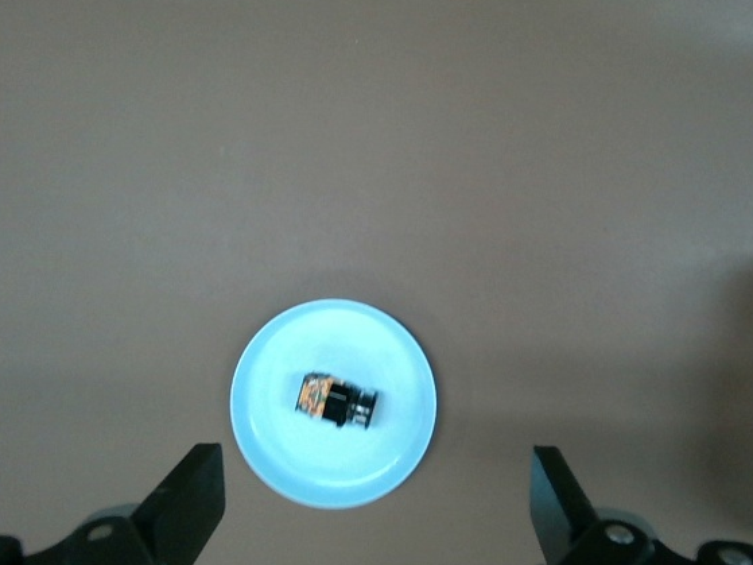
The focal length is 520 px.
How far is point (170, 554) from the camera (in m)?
0.118
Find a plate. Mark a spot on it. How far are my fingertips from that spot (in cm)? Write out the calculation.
Where the fingertips would meet: at (377, 474), depth ≈ 16.4 cm
Plate: at (317, 463), depth ≈ 48.4 cm
Forward = object depth - fingertip depth = 48.4 - 16.4 = 32.0 cm
Right of the fingertips ≈ -7.6 cm
Down from the fingertips ≈ 11.1 cm
Total distance = √(forward² + right² + down²) = √(32.0² + (-7.6)² + 11.1²) = 34.7 cm
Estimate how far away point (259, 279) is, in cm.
49.4
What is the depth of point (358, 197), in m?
0.493
